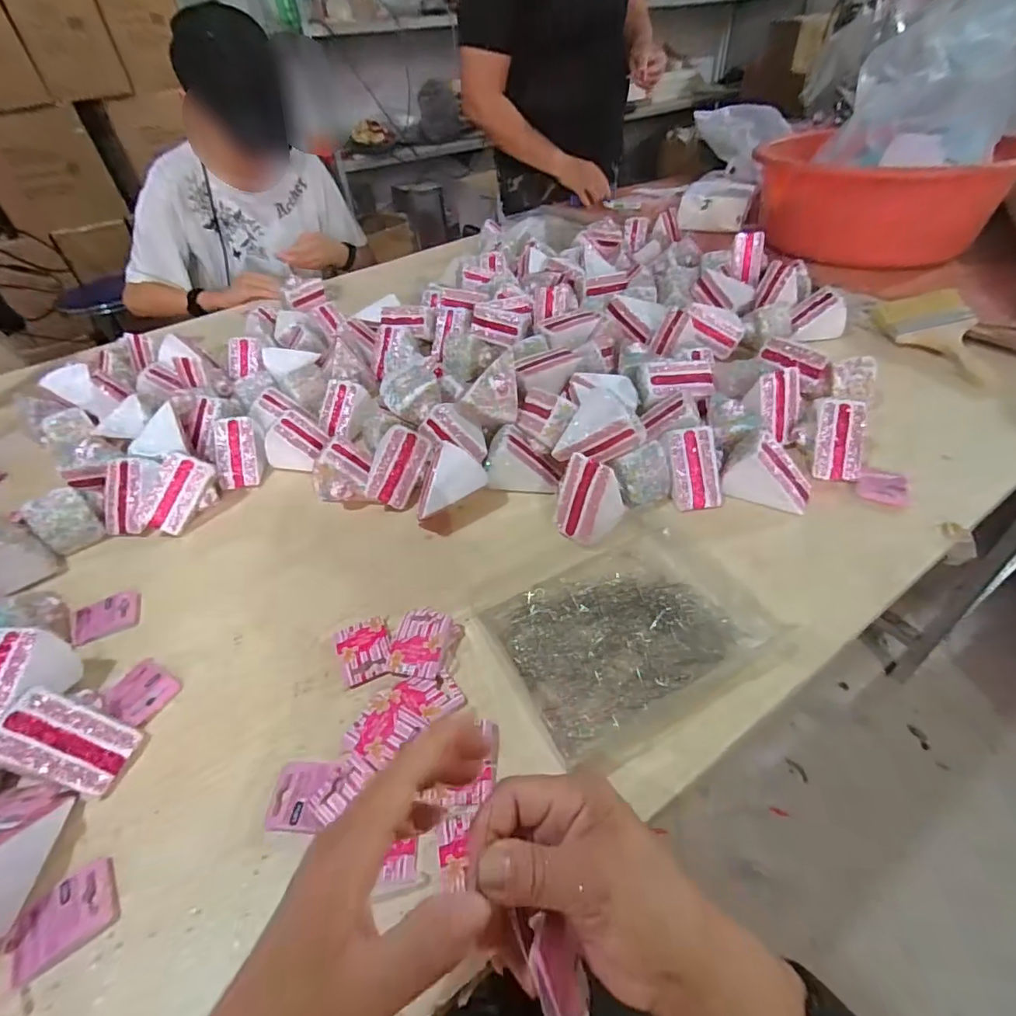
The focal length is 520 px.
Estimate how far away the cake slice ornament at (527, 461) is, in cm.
58.9
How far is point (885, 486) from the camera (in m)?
0.568
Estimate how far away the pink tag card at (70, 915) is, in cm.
32.8
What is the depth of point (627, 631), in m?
0.458
